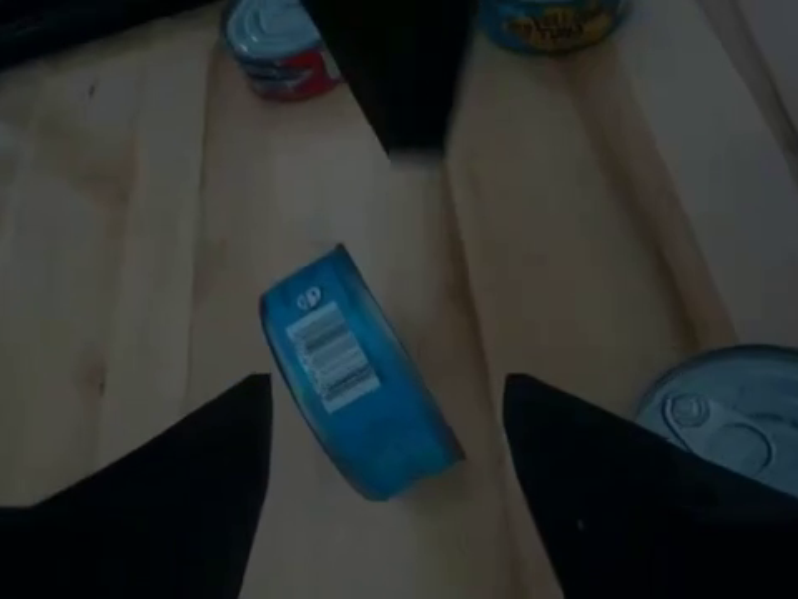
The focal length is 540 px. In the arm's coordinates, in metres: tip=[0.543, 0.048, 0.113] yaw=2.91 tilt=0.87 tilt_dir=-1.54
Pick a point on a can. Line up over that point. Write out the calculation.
Can: pixel (356, 400)
Where the gripper would land: (427, 445)
Error right in the image ≈ -0.017 m
Error up in the image ≈ 0.010 m
Image right, in the arm's axes = (cos(yaw), sin(yaw)) = (cos(2.91), sin(2.91)) = (-0.973, 0.230)
Image up, in the arm's axes = (-sin(yaw), cos(yaw)) = (-0.230, -0.973)
Move = error right × image right + error up × image up = -0.017 × (-0.973, 0.230) + 0.010 × (-0.230, -0.973) = (0.014, -0.014) m
Goal = tip + move = (0.543, 0.048) + (0.014, -0.014) = (0.557, 0.034) m
Length of the move = √(0.014² + (-0.014)²) = 0.01980 m
Already lined up (within 0.02 m)? 0.01980 < 0.02, so yes
